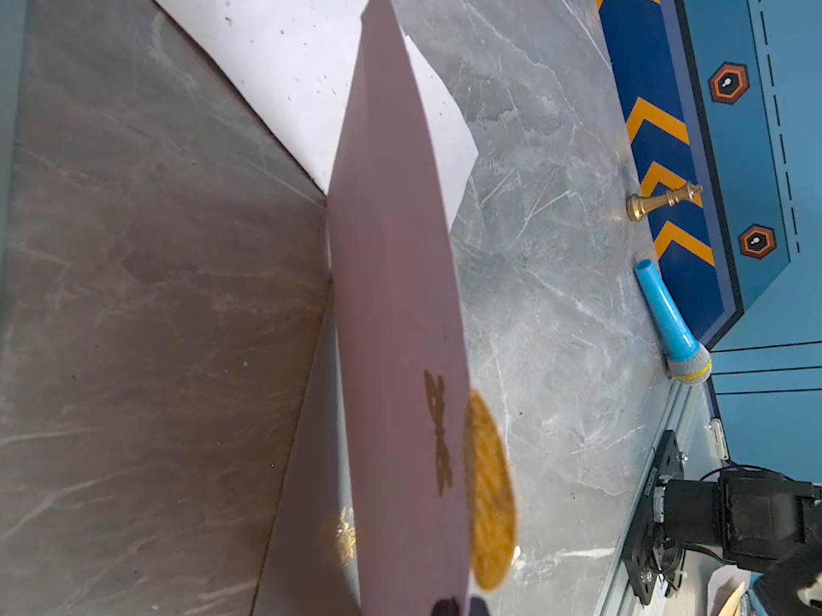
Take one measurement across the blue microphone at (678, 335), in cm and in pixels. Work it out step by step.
Physical size ≈ 15.7 cm
Endpoints: (654, 262), (694, 381)
Size in the image = √((694 - 654)² + (381 - 262)²) = 126 px
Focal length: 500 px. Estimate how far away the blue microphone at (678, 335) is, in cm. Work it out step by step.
Depth = focal length × physical size / size in the image = 500 × 15.7 / 126 = 62.3 cm
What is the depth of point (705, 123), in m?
0.646
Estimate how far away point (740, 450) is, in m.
0.815
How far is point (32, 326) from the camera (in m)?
0.149
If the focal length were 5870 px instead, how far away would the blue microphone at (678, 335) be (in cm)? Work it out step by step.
Depth = focal length × physical size / size in the image = 5870 × 15.7 / 126 = 731.4 cm
